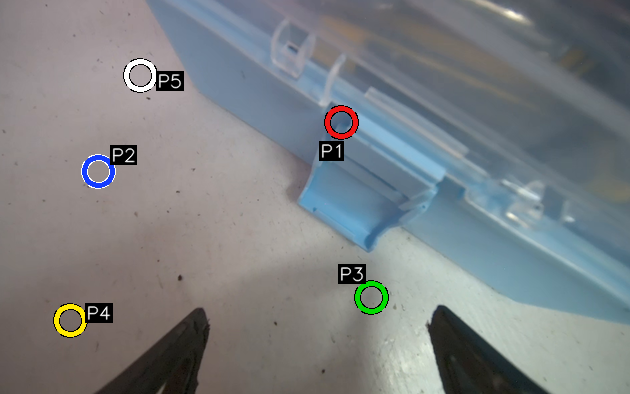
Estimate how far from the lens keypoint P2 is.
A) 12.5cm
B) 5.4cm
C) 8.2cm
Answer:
A) 12.5cm
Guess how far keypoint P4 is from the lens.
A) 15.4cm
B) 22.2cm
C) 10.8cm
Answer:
C) 10.8cm
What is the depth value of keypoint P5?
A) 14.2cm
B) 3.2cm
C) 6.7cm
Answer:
A) 14.2cm
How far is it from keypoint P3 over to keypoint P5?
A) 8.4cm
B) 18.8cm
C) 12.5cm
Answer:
B) 18.8cm
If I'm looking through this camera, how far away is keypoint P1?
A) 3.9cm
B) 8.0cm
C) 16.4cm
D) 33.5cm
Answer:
B) 8.0cm
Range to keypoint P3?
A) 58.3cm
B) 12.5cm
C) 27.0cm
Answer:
B) 12.5cm
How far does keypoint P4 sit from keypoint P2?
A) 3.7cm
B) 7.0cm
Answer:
B) 7.0cm
